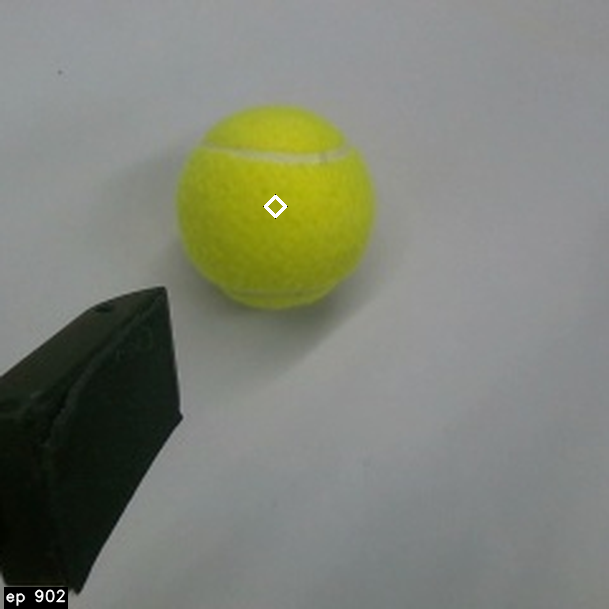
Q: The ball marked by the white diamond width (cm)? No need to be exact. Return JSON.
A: {"result_cm": 6}
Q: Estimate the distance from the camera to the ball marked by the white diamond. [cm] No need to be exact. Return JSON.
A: {"result_cm": 16}
